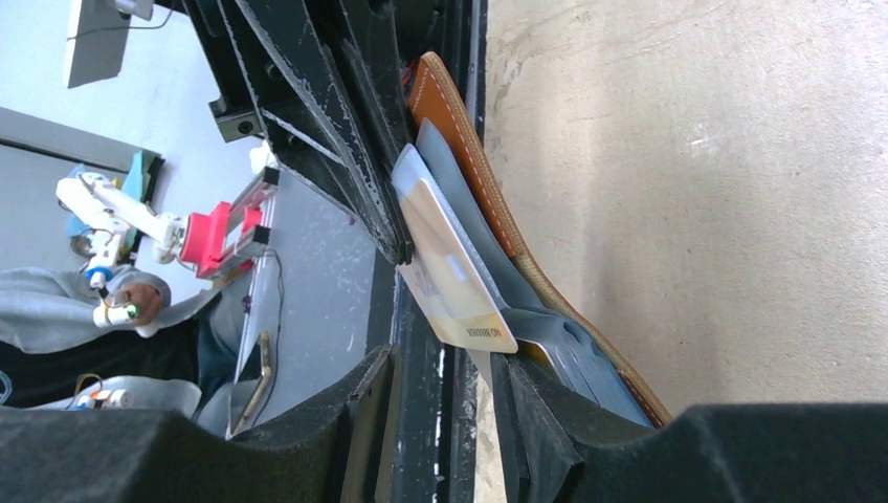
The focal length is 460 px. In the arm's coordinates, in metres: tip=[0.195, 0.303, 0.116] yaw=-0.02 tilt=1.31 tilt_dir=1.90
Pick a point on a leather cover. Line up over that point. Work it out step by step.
Leather cover: at (436, 102)
Spot straight below the gripper: (631, 390)
Offset right in the image ≈ 0.041 m (measured in the arm's xy plane; from this camera angle, the point appears left of the landing spot)
Offset up in the image ≈ 0.062 m
Image right, in the arm's axes = (cos(yaw), sin(yaw)) = (cos(-0.02), sin(-0.02)) = (1.000, -0.020)
Image up, in the arm's axes = (-sin(yaw), cos(yaw)) = (0.020, 1.000)
Move = offset right × image right + offset up × image up = 0.041 × (1.000, -0.020) + 0.062 × (0.020, 1.000) = (0.042, 0.061) m
Goal = tip + move = (0.195, 0.303) + (0.042, 0.061) = (0.237, 0.364) m
Distance to move = √(0.042² + 0.061²) = 0.074 m
Lined up before moving (within 0.02 m)? 0.074 ≥ 0.02, so no
